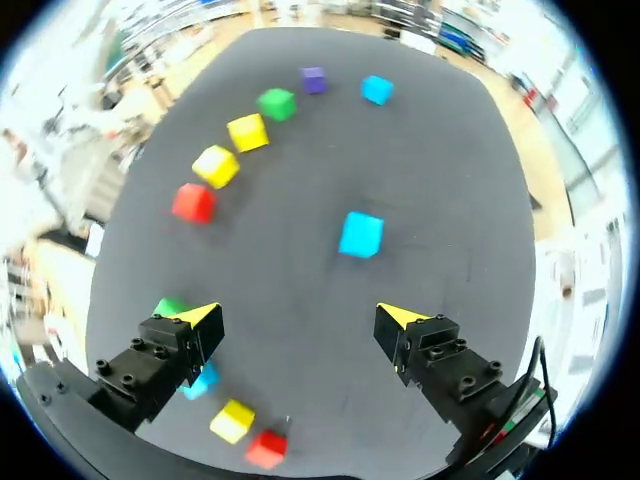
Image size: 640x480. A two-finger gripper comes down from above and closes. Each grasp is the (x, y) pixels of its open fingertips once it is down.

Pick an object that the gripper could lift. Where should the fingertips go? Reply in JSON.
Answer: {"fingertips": [[356, 87], [396, 100]]}

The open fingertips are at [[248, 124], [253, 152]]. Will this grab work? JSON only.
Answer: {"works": true}

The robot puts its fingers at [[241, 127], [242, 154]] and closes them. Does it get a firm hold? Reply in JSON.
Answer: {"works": true}

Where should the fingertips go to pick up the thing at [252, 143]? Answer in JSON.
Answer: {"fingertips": [[221, 148], [279, 128]]}

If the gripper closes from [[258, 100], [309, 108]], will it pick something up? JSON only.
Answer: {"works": true}

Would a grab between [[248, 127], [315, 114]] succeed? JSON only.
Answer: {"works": false, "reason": "slips"}

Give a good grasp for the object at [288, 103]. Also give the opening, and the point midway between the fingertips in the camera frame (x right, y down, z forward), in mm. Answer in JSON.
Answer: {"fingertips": [[259, 104], [298, 115]], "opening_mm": 64, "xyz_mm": [-38, -164, 245]}

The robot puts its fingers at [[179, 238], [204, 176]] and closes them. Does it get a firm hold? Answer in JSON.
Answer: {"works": false, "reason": "blocked"}

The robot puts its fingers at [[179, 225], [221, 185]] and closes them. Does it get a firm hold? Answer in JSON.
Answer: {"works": false, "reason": "blocked"}

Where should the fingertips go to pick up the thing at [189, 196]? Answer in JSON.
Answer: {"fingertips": [[175, 199], [225, 219]]}

